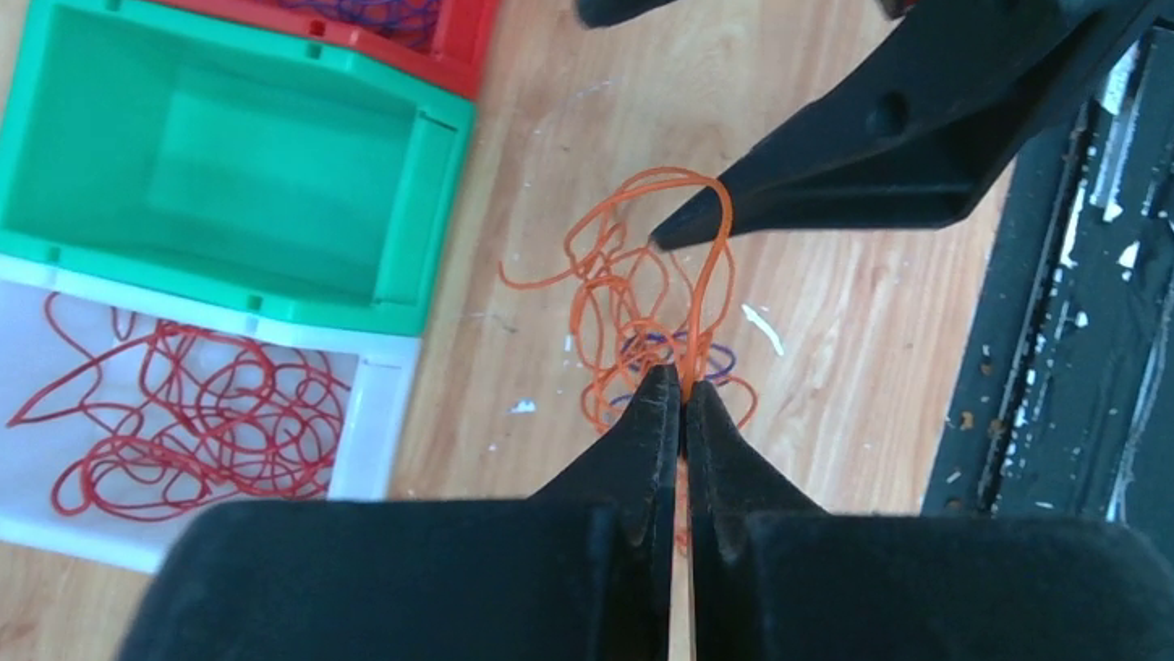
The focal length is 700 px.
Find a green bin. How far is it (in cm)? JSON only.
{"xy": [227, 164], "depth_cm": 37.5}
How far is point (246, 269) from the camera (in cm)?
36.1
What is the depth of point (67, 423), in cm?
33.7
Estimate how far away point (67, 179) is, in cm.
32.2
